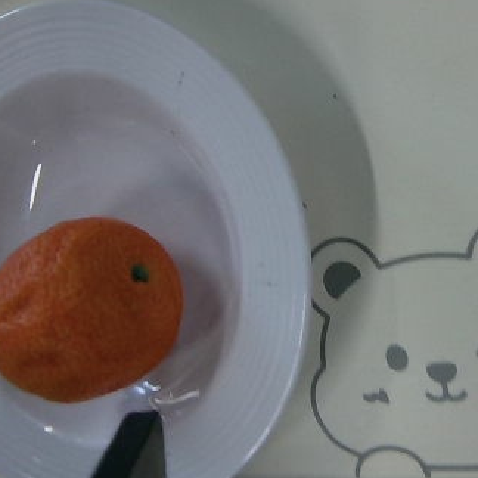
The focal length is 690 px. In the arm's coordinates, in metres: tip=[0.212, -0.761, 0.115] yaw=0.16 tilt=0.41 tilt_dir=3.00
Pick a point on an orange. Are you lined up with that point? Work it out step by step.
Orange: pixel (83, 307)
Spot straight below the gripper: (460, 327)
Offset right in the picture ≈ -0.127 m
Offset up in the picture ≈ 0.011 m
Picture right, in the arm's axes = (cos(yaw), sin(yaw)) = (cos(0.16), sin(0.16)) = (0.987, 0.159)
Picture up, in the arm's axes = (-sin(yaw), cos(yaw)) = (-0.159, 0.987)
Move = offset right × picture right + offset up × picture up = -0.127 × (0.987, 0.159) + 0.011 × (-0.159, 0.987) = (-0.127, -0.009) m
New position = tip + move = (0.212, -0.761) + (-0.127, -0.009) = (0.085, -0.770) m
Distance to move = √((-0.127)² + (-0.009)²) = 0.127 m
Lined up (within 0.02 m)? 0.127 ≥ 0.02, so no
